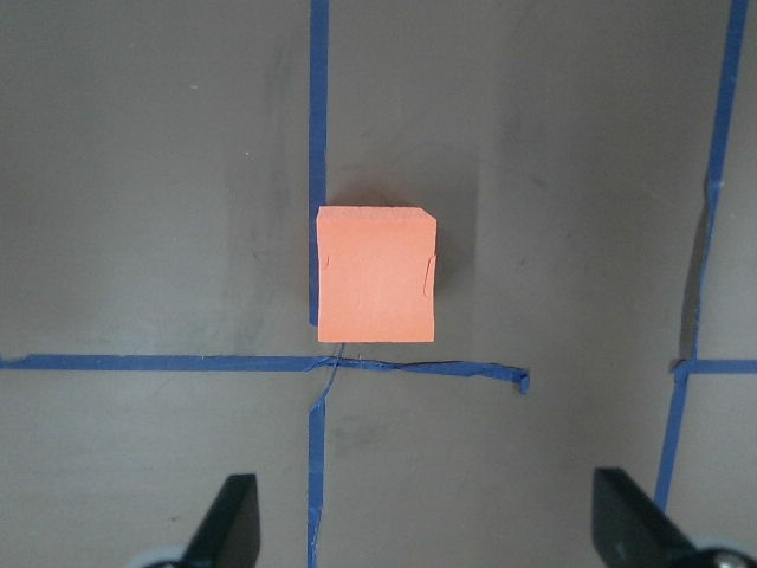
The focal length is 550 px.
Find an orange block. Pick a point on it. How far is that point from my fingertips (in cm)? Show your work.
Where the fingertips would meet: at (421, 483), depth: about 16.0 cm
Orange block: at (376, 251), depth: about 26.6 cm
Forward = object depth - fingertip depth = 26.6 - 16.0 = 10.6 cm
Right of the fingertips: about -1.4 cm
Down from the fingertips: about -7.5 cm
Straight-line distance = sqrt(forward^2 + right^2 + down^2) = sqrt(10.6^2 + (-1.4)^2 + (-7.5)^2) = 13.1 cm
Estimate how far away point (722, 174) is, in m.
0.325
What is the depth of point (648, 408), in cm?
35.7
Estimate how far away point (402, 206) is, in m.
0.318
